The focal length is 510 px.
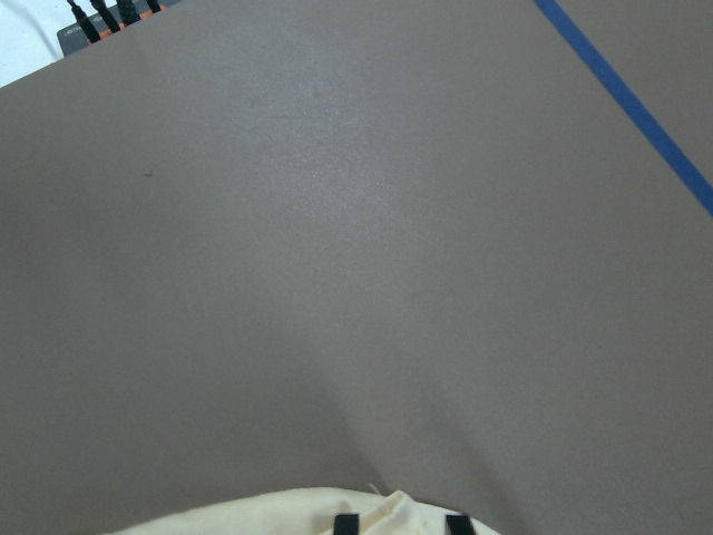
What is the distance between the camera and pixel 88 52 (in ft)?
0.850

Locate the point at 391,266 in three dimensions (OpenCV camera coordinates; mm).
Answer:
(15, 0, 228)

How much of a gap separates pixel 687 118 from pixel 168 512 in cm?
29.2

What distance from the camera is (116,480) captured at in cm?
20.2

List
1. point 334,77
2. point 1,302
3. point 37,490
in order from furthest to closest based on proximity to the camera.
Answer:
point 334,77 > point 1,302 > point 37,490

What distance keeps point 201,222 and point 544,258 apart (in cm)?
15.5

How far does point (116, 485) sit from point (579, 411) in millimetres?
188

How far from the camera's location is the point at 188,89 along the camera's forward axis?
253mm

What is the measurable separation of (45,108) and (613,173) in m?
0.274

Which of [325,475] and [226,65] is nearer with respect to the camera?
[325,475]

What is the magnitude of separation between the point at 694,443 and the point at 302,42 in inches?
9.97

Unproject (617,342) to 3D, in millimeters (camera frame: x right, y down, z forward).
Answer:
(111, 33, 219)

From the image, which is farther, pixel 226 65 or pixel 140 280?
pixel 226 65

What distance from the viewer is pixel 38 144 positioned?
24.4cm

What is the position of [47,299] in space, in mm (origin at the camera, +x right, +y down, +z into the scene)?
(-135, 15, 223)

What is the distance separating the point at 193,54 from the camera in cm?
25.9

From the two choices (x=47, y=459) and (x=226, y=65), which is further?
(x=226, y=65)

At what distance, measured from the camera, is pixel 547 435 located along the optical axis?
208 millimetres

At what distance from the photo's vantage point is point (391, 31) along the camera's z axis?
0.264 metres

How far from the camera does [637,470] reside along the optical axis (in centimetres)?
20.4

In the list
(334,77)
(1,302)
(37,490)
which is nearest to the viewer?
(37,490)

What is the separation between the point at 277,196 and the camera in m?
0.237

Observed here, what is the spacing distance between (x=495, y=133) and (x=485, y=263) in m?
0.066
